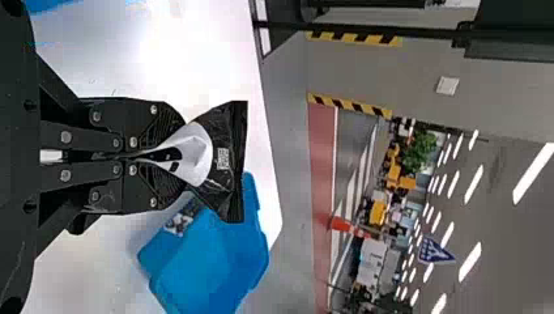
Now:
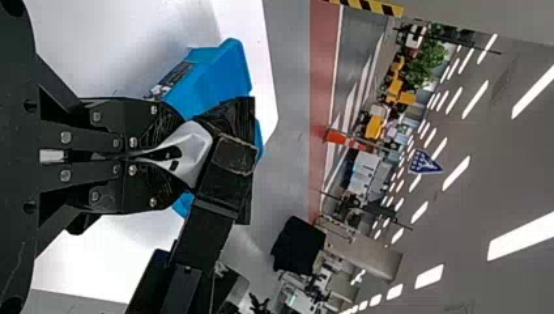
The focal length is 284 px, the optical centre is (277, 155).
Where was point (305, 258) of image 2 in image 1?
out of view
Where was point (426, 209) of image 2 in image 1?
[445, 304]
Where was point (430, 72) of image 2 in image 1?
[426, 157]
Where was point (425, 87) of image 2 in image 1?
[423, 171]
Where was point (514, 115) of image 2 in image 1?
[515, 200]
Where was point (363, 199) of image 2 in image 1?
[375, 291]
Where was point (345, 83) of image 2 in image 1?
[345, 170]
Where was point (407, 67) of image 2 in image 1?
[402, 153]
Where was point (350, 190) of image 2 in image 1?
[360, 281]
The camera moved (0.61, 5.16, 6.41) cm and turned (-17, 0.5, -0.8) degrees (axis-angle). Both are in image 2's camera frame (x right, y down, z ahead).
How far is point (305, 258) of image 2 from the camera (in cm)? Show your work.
Match in image 1: out of view, so can't triangulate
Estimated depth ≈ 457.5 cm
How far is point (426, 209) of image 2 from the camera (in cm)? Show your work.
Match in image 1: (445, 304)
Lens distortion: small
With the camera's turn undone = (445, 304) rotated by (17, -0.5, 0.8) degrees = (424, 210)
Disparity in x = 424 − 426 = -2 px, too small to triangulate
Estimated depth ≈ 580.5 cm
